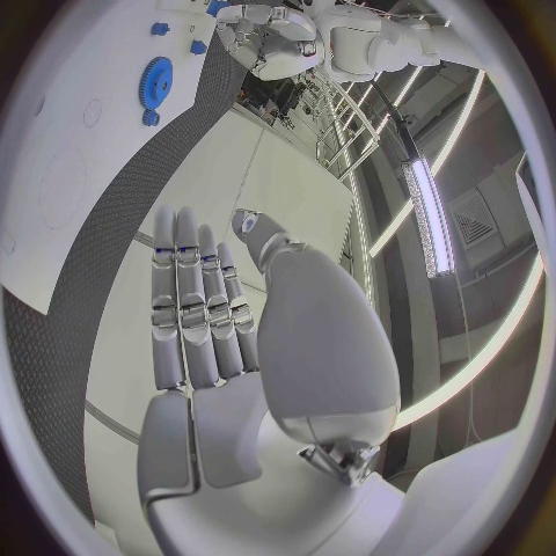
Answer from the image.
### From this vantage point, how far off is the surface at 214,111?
About 14.3 inches

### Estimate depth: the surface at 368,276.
About 72.7 inches

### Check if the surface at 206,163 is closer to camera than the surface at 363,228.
Yep

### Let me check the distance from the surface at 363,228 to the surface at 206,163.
About 80.3 inches

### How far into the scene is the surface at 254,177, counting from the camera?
About 43.4 inches

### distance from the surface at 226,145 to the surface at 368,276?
About 78.6 inches

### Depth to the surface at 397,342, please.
About 71.2 inches

